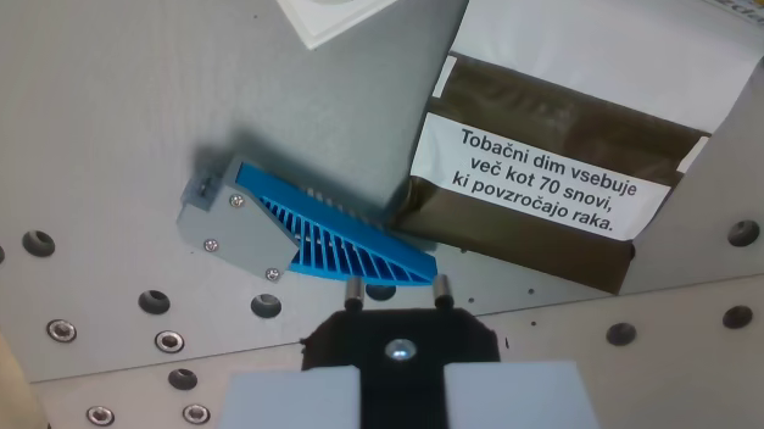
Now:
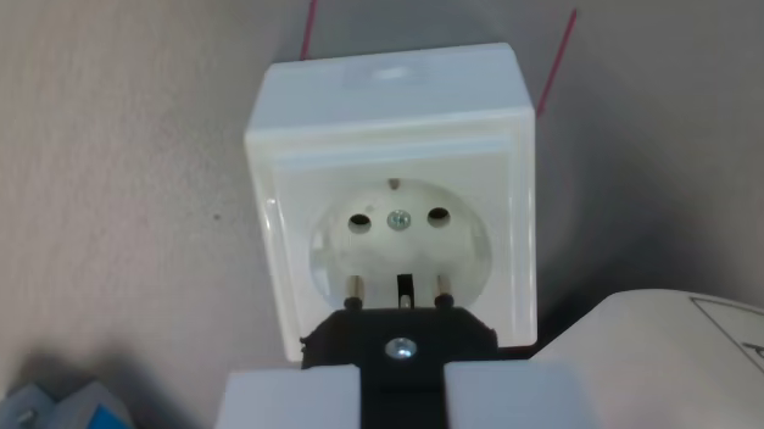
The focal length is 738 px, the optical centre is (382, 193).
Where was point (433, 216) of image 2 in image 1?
out of view
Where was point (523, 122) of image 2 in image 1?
out of view
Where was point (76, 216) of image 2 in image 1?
[184, 49]
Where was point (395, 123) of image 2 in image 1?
out of view
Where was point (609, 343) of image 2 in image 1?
out of view
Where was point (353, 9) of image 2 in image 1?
out of view
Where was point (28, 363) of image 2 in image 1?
[197, 157]
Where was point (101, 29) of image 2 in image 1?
out of view
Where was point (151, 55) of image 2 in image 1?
out of view
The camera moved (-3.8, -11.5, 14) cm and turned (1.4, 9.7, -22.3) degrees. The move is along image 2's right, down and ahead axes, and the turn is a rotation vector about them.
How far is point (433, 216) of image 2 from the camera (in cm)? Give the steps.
Match in image 1: out of view, so can't triangulate
Depth ≈ 18.0 cm
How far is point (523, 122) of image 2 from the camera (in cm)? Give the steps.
Match in image 1: out of view, so can't triangulate
Depth ≈ 15.1 cm
